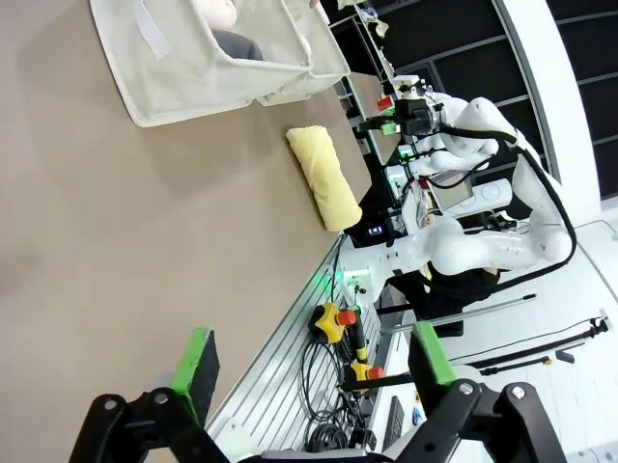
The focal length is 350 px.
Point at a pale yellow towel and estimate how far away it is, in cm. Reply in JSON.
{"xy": [312, 144], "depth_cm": 64.8}
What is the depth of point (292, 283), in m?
0.56
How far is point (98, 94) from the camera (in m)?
0.30
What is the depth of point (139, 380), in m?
0.28
